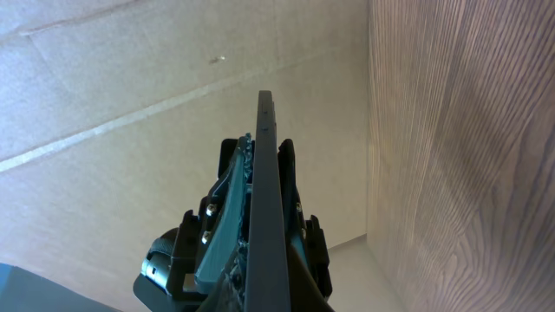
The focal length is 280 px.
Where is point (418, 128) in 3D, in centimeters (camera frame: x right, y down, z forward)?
(20.5, -3.7, 39.9)

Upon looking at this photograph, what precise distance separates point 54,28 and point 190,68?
15.1 cm

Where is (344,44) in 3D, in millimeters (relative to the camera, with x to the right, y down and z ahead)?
(107, -170, 431)

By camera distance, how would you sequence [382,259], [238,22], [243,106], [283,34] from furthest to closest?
1. [382,259]
2. [243,106]
3. [283,34]
4. [238,22]

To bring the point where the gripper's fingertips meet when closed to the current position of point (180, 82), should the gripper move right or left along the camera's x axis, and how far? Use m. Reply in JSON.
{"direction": "left", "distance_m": 0.132}

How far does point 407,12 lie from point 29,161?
0.55m

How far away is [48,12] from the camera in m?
0.30

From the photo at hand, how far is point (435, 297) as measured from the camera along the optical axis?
579mm

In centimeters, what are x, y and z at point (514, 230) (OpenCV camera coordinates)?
(26.0, 8.2, 30.2)

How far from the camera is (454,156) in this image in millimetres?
347

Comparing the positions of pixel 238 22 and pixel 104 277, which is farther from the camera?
pixel 104 277

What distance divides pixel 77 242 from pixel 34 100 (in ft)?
1.04

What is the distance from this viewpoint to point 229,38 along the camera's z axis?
37.5cm

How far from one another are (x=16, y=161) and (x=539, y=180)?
62.5cm

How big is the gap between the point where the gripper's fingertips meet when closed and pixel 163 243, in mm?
194

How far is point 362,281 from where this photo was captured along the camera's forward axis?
891 millimetres

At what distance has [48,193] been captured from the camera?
45.1cm

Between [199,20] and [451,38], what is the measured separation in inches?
11.19

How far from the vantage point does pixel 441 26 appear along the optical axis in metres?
0.29

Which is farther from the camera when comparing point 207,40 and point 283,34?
point 283,34

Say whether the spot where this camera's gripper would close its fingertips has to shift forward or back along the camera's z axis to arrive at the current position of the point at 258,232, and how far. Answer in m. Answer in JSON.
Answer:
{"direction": "back", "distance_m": 0.019}

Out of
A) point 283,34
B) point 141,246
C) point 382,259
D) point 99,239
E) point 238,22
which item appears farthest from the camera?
point 382,259

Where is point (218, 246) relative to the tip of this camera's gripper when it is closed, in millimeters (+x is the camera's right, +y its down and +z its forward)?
(-28, 11, 46)

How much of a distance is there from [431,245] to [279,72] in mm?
407

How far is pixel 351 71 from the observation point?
46.8cm

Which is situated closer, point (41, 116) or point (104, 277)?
point (41, 116)

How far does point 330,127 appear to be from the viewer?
0.54 m
